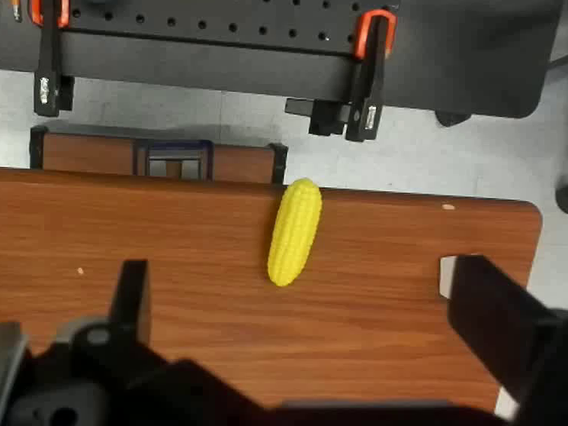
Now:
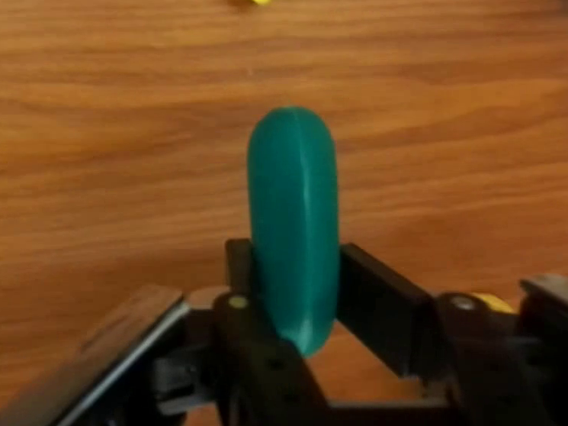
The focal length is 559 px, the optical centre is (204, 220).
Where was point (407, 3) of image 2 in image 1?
[355, 288]
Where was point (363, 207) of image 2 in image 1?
[323, 389]
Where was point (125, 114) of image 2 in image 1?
[198, 323]
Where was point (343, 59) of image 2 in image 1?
[318, 311]
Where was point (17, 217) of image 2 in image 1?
hidden
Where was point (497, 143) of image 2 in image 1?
[400, 364]
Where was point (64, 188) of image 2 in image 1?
hidden
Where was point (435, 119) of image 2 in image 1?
[366, 347]
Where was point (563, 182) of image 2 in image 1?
[438, 390]
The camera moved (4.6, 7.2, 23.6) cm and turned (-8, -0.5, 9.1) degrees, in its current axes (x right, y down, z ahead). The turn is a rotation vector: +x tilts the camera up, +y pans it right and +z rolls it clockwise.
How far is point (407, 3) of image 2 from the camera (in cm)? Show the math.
Match in image 1: (355, 288)
Lens distortion: small
With the camera's turn undone = (355, 288) rotated by (8, 0.5, -9.1) degrees = (362, 185)
Shift in y = 185 - 3 = 182 px
Pixels from centre = 185 - 220 = -35 px
Depth = (focal length * move down - pixels from centre * move ahead) / shift = (559 * 7.2 - (-35) * 23.6) / 182 = (4024.8 - (-826)) / 182 = 4850.8 / 182 = 26.7 cm
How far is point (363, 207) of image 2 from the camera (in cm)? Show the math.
Match in image 1: (323, 389)
Lens distortion: small
With the camera's turn undone = (323, 389) rotated by (8, 0.5, -9.1) degrees = (343, 287)
Shift in y = 287 - 207 = 80 px
Pixels from centre = 287 - 220 = 67 px
Depth = (focal length * move down - pixels from centre * move ahead) / shift = (559 * 7.2 - 67 * 23.6) / 80 = (4024.8 - 1581.2) / 80 = 2443.6 / 80 = 30.5 cm
